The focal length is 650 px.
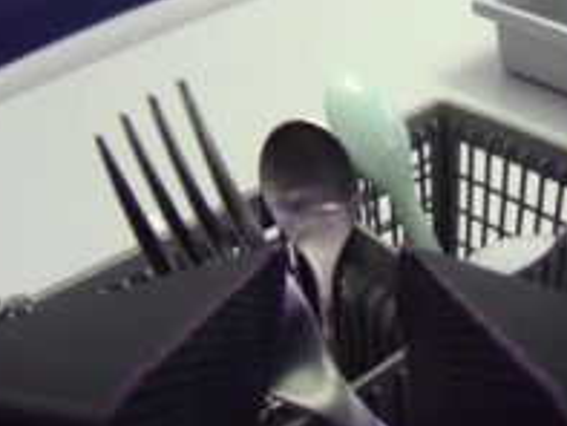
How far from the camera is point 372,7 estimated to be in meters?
0.61

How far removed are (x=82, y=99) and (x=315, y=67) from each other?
0.654ft

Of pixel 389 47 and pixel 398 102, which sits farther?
pixel 389 47

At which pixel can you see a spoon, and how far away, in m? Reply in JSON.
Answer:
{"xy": [306, 174], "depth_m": 0.182}

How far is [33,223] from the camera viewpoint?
39.9 cm

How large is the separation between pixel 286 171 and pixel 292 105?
297 mm

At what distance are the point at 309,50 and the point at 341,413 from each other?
1.472 ft

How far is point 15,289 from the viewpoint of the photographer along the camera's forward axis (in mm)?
350

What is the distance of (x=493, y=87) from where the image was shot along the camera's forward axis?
44.8cm

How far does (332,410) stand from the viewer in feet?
0.44

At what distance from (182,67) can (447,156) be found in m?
0.38

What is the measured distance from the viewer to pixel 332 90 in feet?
0.65

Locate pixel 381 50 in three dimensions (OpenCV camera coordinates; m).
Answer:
(0.081, -0.134, 0.525)

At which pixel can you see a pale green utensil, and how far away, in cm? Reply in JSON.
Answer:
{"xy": [381, 130], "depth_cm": 19.3}

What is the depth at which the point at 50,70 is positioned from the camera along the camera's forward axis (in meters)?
0.58

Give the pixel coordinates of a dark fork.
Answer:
(188,179)

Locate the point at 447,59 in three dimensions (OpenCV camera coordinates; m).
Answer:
(0.130, -0.121, 0.496)

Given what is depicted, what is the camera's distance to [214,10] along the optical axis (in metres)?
0.67

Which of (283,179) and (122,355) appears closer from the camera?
(122,355)

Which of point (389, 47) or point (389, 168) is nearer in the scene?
point (389, 168)
